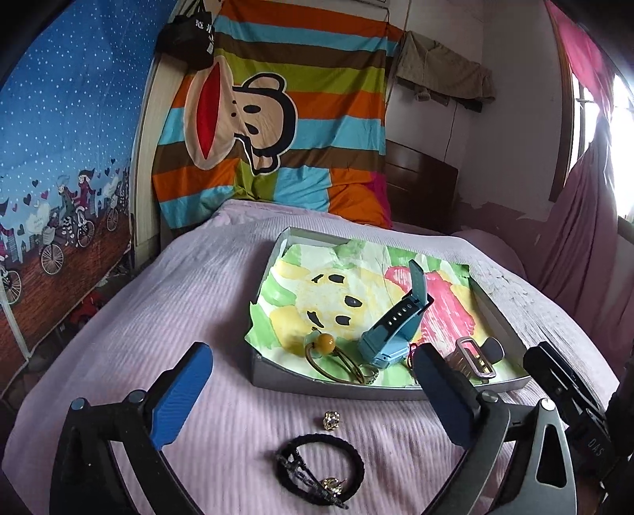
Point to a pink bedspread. (178, 317)
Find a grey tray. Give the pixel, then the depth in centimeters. (337, 386), 15.7 cm
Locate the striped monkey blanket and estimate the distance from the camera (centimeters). (270, 131), 116.2 cm
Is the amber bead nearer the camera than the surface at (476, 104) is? Yes.
